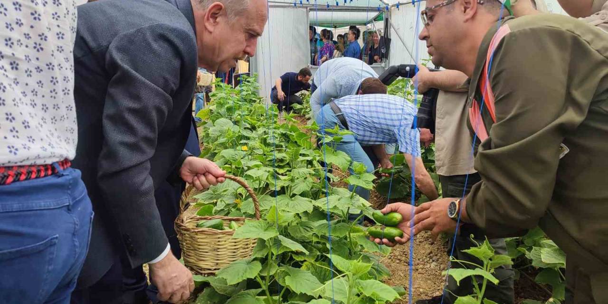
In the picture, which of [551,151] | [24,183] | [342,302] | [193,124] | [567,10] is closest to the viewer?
[24,183]

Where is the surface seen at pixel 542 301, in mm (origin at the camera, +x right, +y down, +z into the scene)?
(1433, 902, 2625)

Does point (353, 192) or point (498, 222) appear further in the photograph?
point (353, 192)

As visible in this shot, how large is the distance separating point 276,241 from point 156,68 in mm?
854

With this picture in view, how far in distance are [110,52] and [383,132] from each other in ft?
8.07

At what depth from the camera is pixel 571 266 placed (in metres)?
1.41

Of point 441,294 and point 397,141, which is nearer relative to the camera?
point 441,294

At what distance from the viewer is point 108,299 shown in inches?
72.7

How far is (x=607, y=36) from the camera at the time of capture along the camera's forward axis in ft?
3.67

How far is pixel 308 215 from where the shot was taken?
2320 millimetres

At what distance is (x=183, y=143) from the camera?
1.59 m

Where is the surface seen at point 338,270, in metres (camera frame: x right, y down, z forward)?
(0.16, 0.55, 2.02)

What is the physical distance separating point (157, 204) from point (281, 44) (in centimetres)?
806

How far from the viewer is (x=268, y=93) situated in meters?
10.6

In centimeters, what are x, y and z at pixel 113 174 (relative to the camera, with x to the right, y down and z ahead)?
(-52, 6, 118)

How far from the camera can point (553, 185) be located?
3.89 ft

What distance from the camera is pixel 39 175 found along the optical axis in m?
0.85

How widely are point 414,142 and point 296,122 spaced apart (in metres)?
1.52

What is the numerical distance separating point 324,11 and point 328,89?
226 inches

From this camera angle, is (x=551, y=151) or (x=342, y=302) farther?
(x=342, y=302)

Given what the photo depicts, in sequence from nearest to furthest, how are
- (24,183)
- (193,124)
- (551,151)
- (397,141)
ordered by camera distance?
(24,183), (551,151), (193,124), (397,141)

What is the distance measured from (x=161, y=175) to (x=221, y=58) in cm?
47

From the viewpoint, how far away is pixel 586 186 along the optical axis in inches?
46.1
